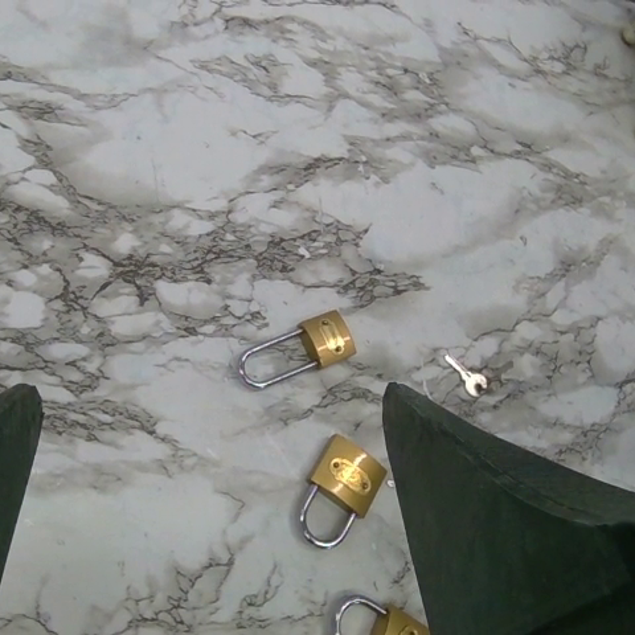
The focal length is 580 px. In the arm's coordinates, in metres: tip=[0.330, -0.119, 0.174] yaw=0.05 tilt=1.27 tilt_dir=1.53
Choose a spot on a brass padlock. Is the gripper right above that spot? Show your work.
Brass padlock: pixel (347, 476)
Where the gripper would land: (130, 474)
Error right in the image: about 0.116 m
Error up in the image: about 0.001 m
Image right, in the arm's axes = (cos(yaw), sin(yaw)) = (cos(0.05), sin(0.05)) = (0.999, 0.050)
Image up, in the arm's axes = (-sin(yaw), cos(yaw)) = (-0.050, 0.999)
Move = error right * image right + error up * image up = 0.116 * (0.999, 0.050) + 0.001 * (-0.050, 0.999) = (0.116, 0.007) m
Target = tip + move = (0.330, -0.119) + (0.116, 0.007) = (0.446, -0.112) m
Length of the move = sqrt(0.116^2 + 0.007^2) = 0.116 m
Lined up (within 0.02 m)? 0.116 >= 0.02, so no
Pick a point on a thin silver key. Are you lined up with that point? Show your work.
Thin silver key: pixel (476, 382)
Where the gripper would land: (130, 474)
Error right in the image: about 0.220 m
Error up in the image: about 0.066 m
Image right, in the arm's axes = (cos(yaw), sin(yaw)) = (cos(0.05), sin(0.05)) = (0.999, 0.050)
Image up, in the arm's axes = (-sin(yaw), cos(yaw)) = (-0.050, 0.999)
Move = error right * image right + error up * image up = 0.220 * (0.999, 0.050) + 0.066 * (-0.050, 0.999) = (0.216, 0.077) m
Target = tip + move = (0.330, -0.119) + (0.216, 0.077) = (0.546, -0.042) m
Length of the move = sqrt(0.216^2 + 0.077^2) = 0.229 m
Lined up (within 0.02 m)? 0.229 >= 0.02, so no
